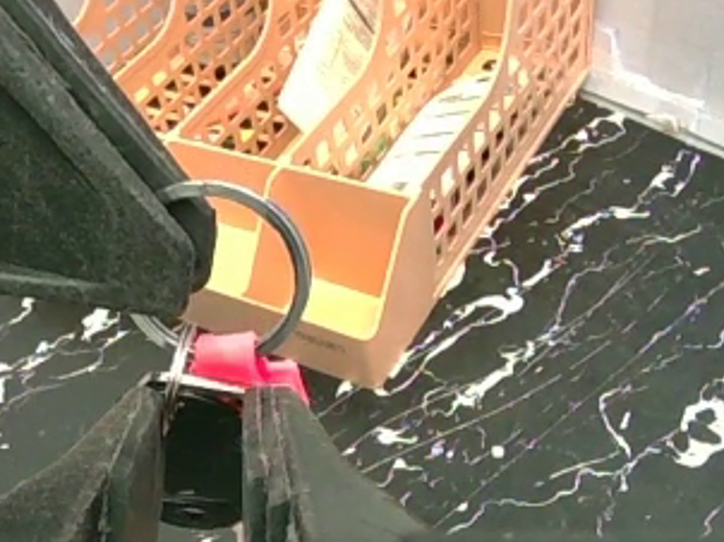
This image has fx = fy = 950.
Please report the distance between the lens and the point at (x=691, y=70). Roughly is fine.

It's about 63 centimeters away.

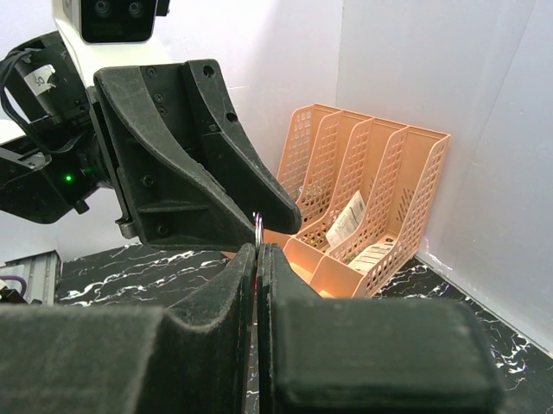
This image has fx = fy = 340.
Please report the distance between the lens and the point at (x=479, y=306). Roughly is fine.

It's about 63 centimeters away.

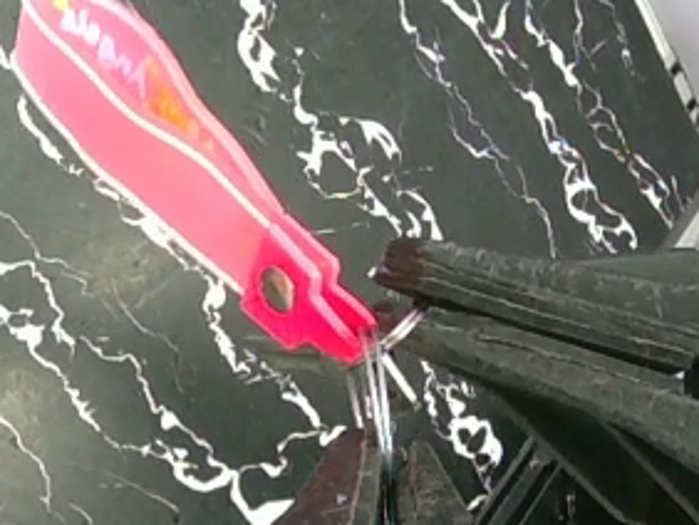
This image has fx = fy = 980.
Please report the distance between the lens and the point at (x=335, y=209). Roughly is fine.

It's about 46 centimeters away.

